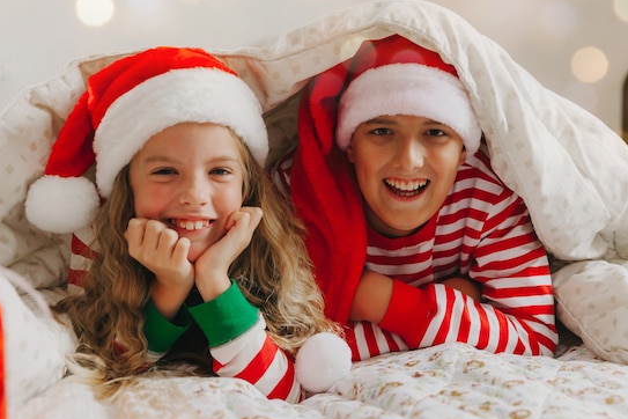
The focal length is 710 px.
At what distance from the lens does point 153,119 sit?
93 cm

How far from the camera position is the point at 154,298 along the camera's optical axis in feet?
3.15

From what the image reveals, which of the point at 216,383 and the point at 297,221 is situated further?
the point at 297,221

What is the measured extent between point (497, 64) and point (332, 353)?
1.62ft

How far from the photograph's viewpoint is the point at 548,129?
1130mm

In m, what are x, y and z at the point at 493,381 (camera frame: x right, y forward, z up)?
(0.21, 0.82, -0.20)

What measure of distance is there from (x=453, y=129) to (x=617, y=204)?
304 millimetres

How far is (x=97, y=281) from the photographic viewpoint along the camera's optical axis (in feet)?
3.23

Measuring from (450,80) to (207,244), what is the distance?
0.43m

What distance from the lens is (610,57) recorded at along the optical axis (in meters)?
1.91

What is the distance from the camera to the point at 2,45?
137cm

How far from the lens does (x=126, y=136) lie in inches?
37.1

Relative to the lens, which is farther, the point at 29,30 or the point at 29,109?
the point at 29,30

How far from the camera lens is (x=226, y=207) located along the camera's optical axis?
3.13 feet

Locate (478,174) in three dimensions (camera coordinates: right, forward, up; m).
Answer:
(0.26, 1.13, 0.06)

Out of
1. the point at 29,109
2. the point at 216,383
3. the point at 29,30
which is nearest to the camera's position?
the point at 216,383

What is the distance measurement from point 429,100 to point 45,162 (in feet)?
1.84

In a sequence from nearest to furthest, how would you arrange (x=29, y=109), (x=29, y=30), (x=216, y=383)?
(x=216, y=383) < (x=29, y=109) < (x=29, y=30)

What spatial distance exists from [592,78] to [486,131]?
1001mm

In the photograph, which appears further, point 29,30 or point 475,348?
point 29,30

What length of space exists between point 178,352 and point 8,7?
79 cm

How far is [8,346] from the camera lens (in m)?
0.76

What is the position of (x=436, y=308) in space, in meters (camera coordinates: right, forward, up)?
(0.18, 1.04, -0.15)
